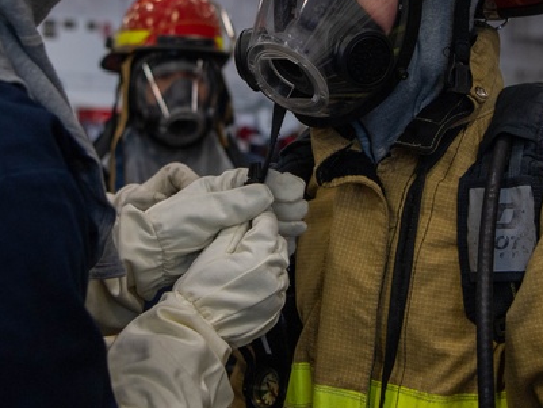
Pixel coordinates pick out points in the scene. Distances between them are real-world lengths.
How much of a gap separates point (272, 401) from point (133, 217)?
42cm

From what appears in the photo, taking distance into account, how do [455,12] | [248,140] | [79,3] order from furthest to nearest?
[79,3]
[248,140]
[455,12]

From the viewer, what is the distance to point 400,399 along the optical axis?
164 cm

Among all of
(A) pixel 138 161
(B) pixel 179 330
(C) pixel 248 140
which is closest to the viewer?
(B) pixel 179 330

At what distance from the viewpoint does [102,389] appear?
117cm

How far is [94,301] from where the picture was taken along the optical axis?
1.86 meters

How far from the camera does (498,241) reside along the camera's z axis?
160cm

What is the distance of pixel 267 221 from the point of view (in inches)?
64.4

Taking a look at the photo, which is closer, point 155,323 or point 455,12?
point 155,323

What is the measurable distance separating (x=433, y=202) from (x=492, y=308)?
0.70ft

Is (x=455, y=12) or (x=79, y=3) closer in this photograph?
(x=455, y=12)

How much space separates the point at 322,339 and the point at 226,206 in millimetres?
298

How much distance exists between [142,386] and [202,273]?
25 cm

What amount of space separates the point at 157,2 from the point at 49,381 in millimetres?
4004

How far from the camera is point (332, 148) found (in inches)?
71.7

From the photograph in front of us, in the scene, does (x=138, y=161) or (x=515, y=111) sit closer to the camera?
(x=515, y=111)

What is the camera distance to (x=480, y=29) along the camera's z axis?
1832 millimetres

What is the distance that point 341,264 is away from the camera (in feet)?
5.70

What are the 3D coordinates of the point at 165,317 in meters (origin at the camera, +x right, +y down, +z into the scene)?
(-0.15, 0.16, 1.46)

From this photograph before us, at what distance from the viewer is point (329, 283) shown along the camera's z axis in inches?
69.3

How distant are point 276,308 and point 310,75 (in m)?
0.39

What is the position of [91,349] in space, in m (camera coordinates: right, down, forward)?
(-0.20, 0.16, 1.14)

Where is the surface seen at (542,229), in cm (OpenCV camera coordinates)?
(43, 4, 158)
